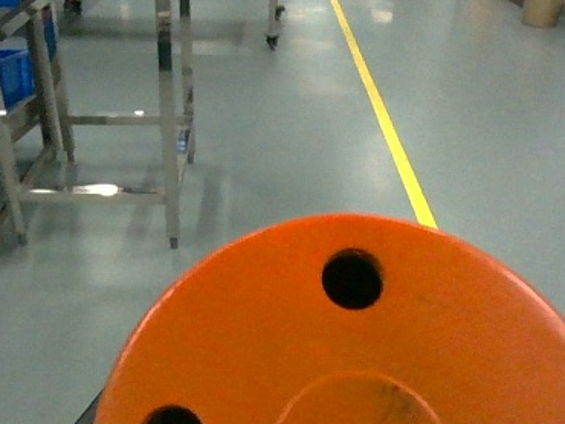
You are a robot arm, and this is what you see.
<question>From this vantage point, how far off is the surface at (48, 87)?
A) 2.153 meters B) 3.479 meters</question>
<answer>A</answer>
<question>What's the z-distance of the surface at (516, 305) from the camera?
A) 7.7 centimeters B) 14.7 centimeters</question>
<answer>A</answer>
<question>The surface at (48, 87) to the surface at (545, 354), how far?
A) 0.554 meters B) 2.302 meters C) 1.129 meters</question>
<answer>B</answer>
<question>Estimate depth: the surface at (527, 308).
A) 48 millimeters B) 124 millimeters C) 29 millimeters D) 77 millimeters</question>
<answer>D</answer>
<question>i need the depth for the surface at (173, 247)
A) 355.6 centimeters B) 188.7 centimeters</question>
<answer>B</answer>
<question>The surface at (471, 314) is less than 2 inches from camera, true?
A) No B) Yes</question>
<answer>A</answer>
